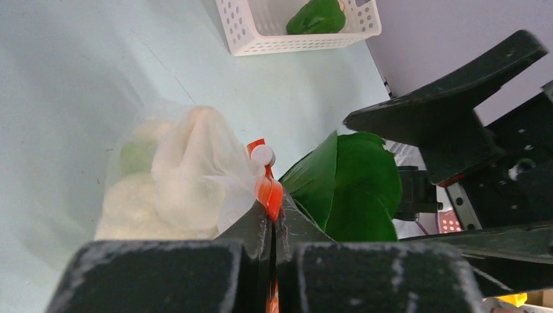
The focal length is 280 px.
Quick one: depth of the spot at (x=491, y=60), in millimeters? 178 millimeters
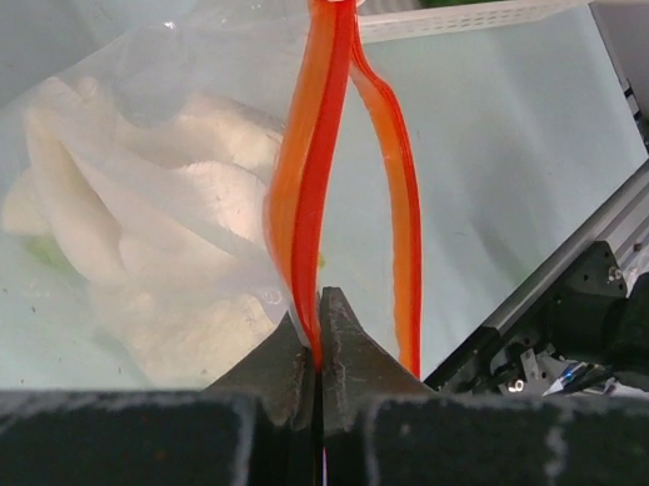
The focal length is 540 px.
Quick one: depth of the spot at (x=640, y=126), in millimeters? 618 millimeters
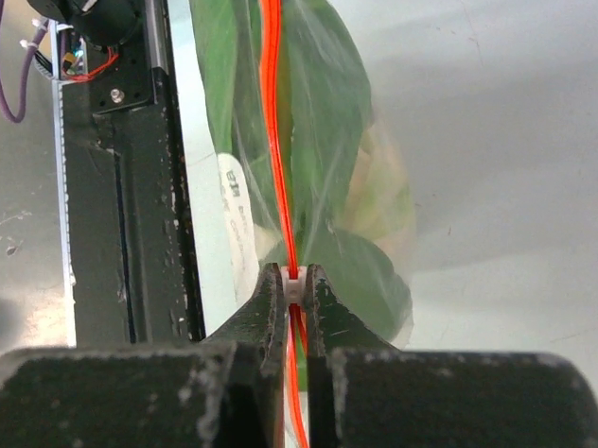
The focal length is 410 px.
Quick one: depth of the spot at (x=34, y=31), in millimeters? 470 millimeters
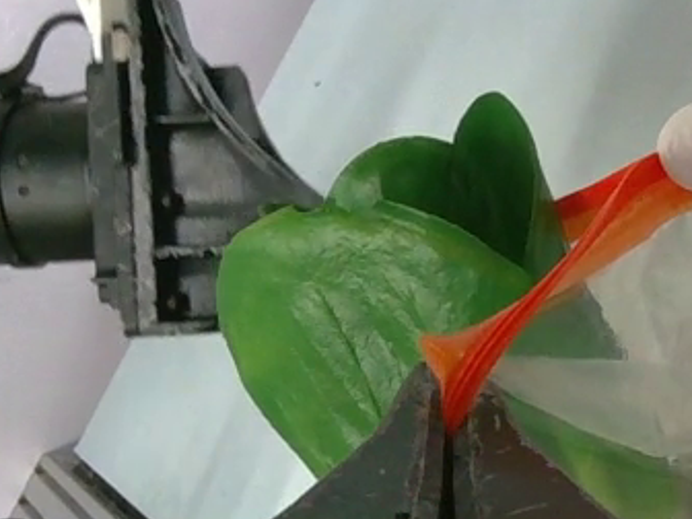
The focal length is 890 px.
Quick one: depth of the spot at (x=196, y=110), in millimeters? 269 millimeters
